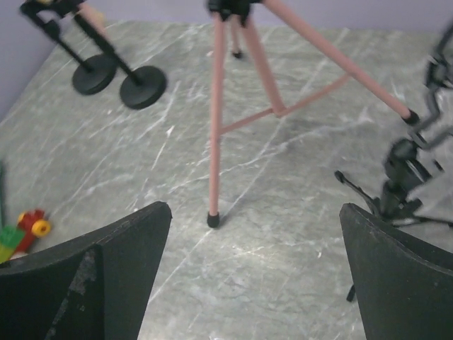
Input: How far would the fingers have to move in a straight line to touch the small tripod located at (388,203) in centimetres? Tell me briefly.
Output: 19.3 centimeters in a straight line.
